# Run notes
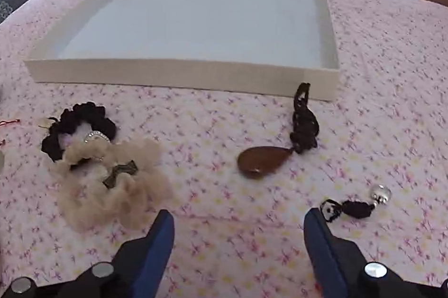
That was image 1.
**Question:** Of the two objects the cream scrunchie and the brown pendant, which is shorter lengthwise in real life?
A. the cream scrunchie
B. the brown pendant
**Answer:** B.

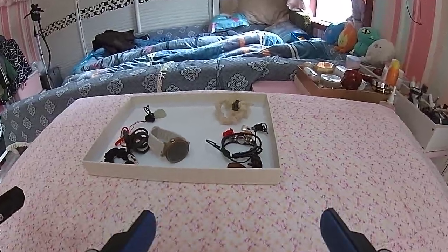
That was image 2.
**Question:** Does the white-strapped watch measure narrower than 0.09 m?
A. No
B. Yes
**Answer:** B.

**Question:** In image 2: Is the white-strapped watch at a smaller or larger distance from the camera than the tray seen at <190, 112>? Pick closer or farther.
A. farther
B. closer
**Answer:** B.

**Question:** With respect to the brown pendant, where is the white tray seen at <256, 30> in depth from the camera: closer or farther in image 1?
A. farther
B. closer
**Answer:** A.

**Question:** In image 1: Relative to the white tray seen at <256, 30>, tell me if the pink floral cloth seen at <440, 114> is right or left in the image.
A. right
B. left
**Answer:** A.

